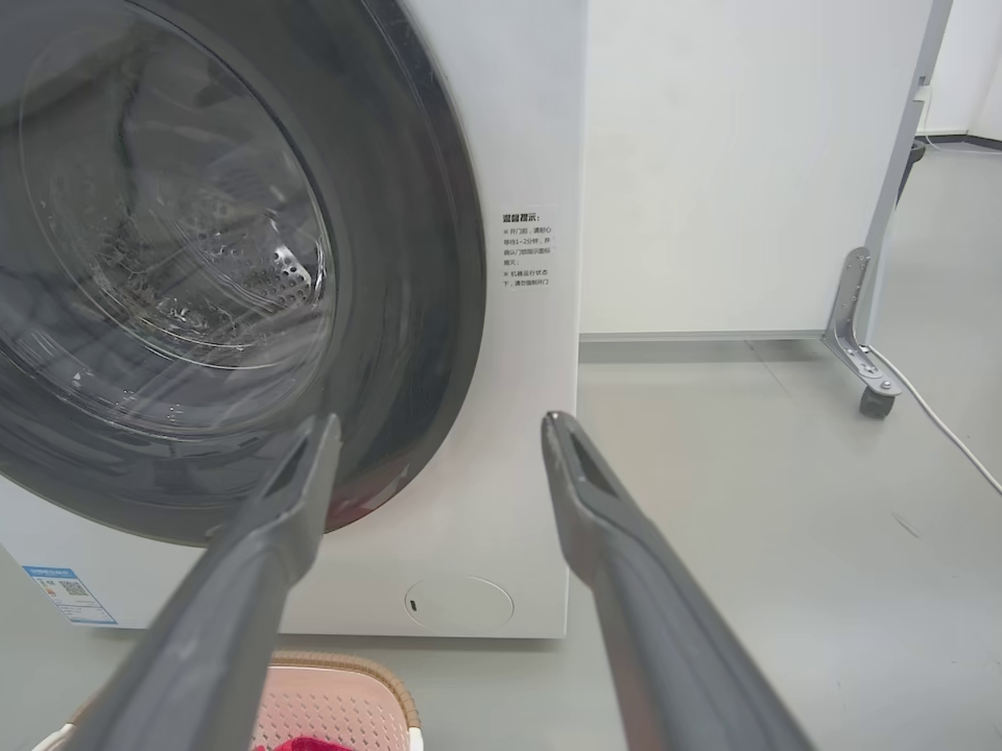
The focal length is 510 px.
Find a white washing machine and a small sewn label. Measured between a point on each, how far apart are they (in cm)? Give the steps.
White washing machine: at (186, 220), depth ≈ 36.9 cm
Small sewn label: at (528, 238), depth ≈ 31.8 cm
Offset across the image ≈ 24.4 cm
Depth offset = 36.9 - 31.8 = 5.1 cm
Distance = sqrt(offset across the image^2 + depth offset^2) = sqrt(24.4^2 + 5.1^2) = 24.9 cm
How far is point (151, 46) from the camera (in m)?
0.28
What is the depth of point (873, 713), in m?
0.46
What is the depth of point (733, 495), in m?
0.72
